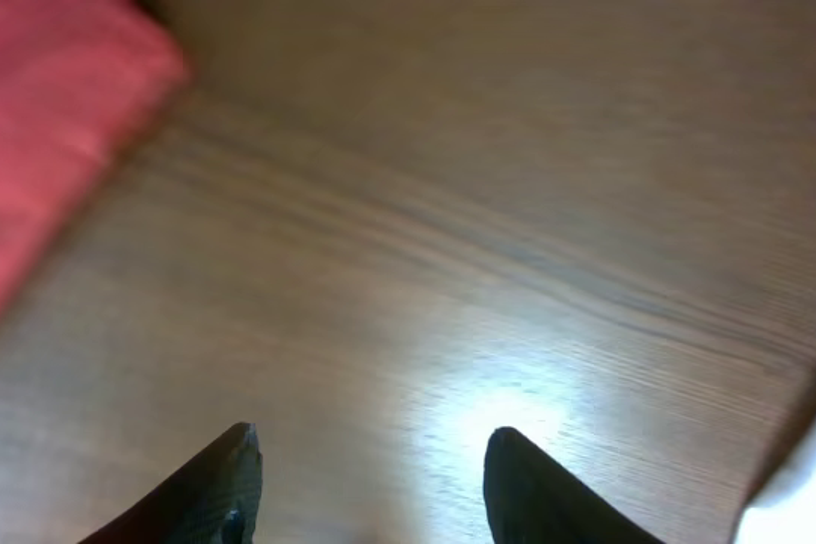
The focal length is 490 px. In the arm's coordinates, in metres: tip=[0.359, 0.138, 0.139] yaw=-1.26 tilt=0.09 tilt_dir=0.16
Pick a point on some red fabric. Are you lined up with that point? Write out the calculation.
Red fabric: at (32, 77)
Spot straight below the gripper: (369, 241)
Error right in the image: about -0.145 m
Error up in the image: about 0.074 m
Image right, in the arm's axes = (cos(yaw), sin(yaw)) = (cos(-1.26), sin(-1.26)) = (0.306, -0.952)
Image up, in the arm's axes = (-sin(yaw), cos(yaw)) = (0.952, 0.306)
Move = error right * image right + error up * image up = -0.145 * (0.306, -0.952) + 0.074 * (0.952, 0.306) = (0.026, 0.161) m
Goal = tip + move = (0.359, 0.138) + (0.026, 0.161) = (0.385, 0.299) m
Length of the move = sqrt(0.026^2 + 0.161^2) = 0.163 m
Lined up (within 0.02 m)? 0.163 >= 0.02, so no
